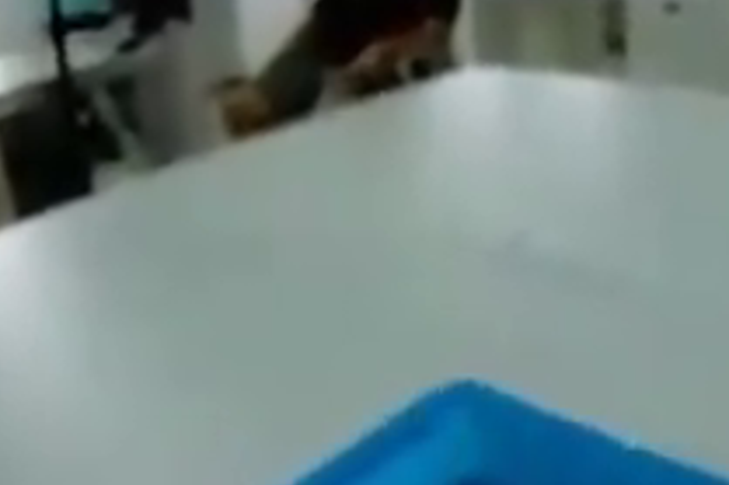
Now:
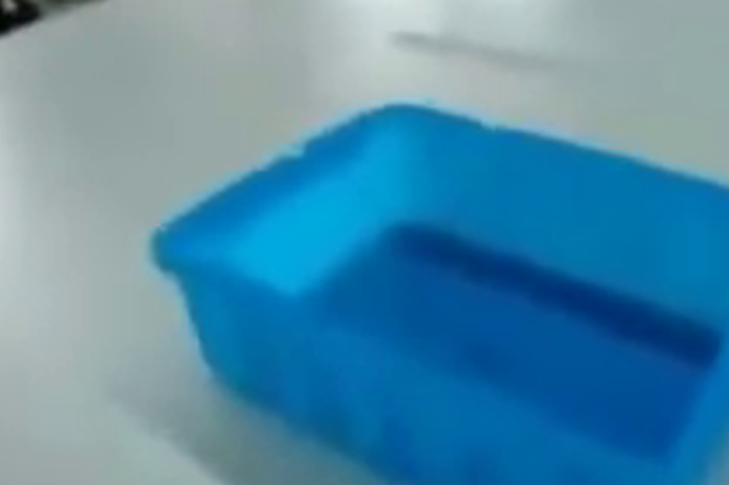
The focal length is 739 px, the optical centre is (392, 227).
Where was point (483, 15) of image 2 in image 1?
[550, 218]
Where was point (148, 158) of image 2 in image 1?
[227, 377]
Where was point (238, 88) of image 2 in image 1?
[314, 299]
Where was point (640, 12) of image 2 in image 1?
[701, 212]
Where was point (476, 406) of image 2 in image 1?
out of view
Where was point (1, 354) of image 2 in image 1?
out of view
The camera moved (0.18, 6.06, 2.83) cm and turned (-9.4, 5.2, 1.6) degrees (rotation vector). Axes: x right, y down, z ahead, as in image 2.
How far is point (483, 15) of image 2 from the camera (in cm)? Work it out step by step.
In image 1: (550, 218)
Lens distortion: too large to triangulate
Estimated depth ~ 56.6 cm
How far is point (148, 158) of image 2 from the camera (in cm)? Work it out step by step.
In image 1: (227, 377)
Lens distortion: too large to triangulate
Estimated depth ~ 39.3 cm
